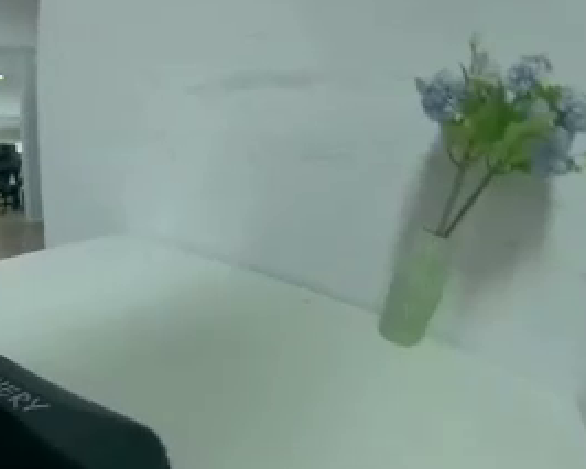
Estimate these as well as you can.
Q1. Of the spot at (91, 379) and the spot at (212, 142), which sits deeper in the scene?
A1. spot at (212, 142)

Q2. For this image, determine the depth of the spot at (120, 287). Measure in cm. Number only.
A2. 38.9

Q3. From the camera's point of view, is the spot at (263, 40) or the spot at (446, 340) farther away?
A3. spot at (263, 40)

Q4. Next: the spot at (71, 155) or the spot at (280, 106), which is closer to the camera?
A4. spot at (280, 106)

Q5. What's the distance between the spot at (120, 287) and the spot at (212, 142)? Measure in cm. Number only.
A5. 28.1

